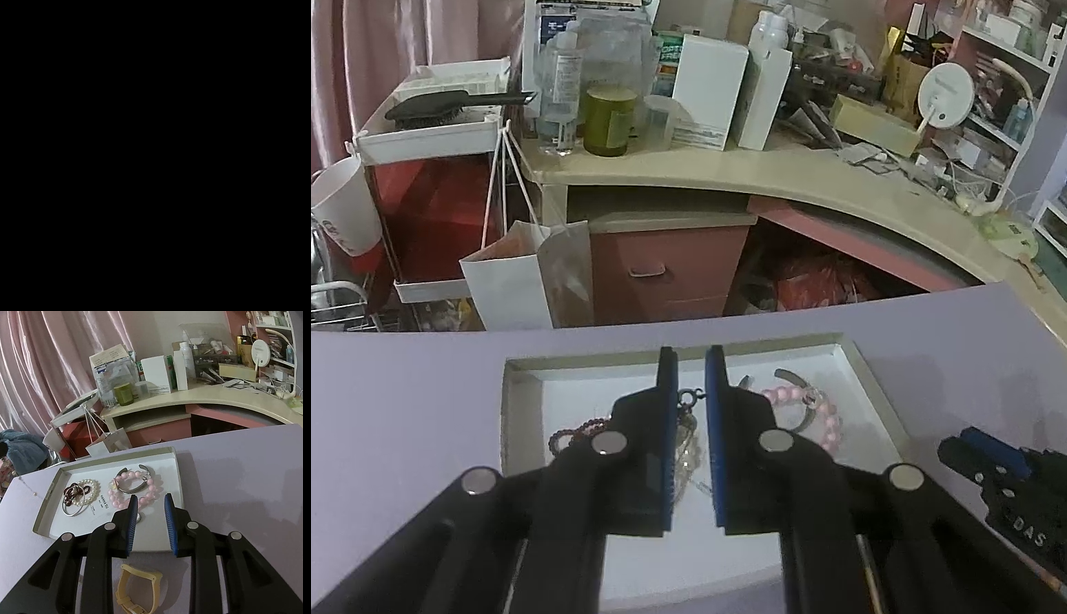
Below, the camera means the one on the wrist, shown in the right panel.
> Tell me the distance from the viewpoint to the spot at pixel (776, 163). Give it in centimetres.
The spot at pixel (776, 163) appears at a camera distance of 72.2 cm.
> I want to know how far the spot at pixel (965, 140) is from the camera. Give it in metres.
In camera coordinates, the spot at pixel (965, 140) has a depth of 0.834 m.
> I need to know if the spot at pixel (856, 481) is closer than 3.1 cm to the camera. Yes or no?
no
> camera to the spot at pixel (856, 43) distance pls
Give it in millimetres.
The spot at pixel (856, 43) sits 870 mm from the camera.
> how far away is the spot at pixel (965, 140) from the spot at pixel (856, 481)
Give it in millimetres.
Taking depth into account, the spot at pixel (856, 481) and the spot at pixel (965, 140) are 1093 mm apart.
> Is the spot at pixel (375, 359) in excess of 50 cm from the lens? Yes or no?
no
